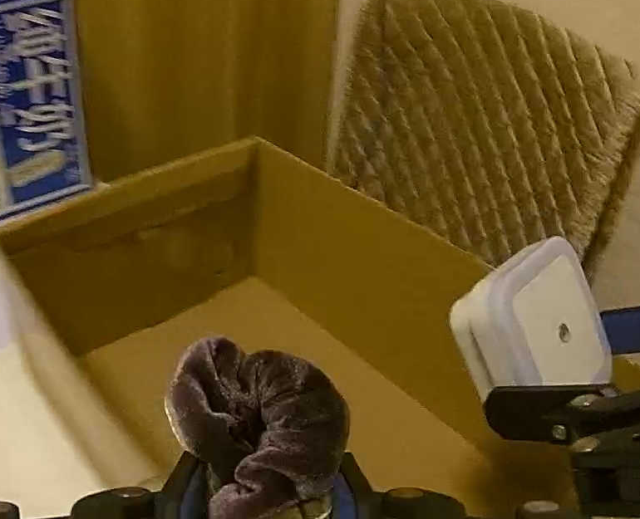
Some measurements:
the scrunchie near 257,423 vs the point at 491,75 farther - the point at 491,75
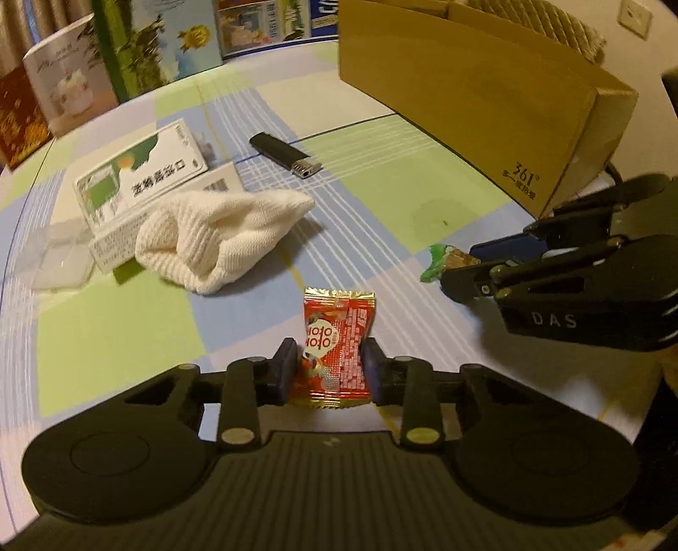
the point at 372,325 vs the red snack packet near 337,339 farther - the point at 372,325
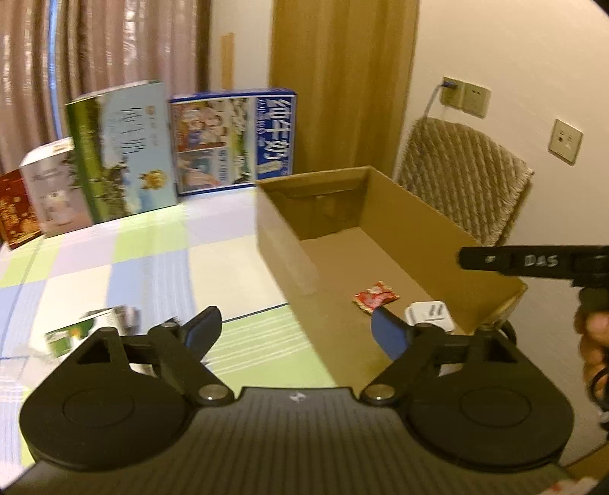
the red snack packet near 375,297 vs the point at 344,188 farther - the point at 344,188
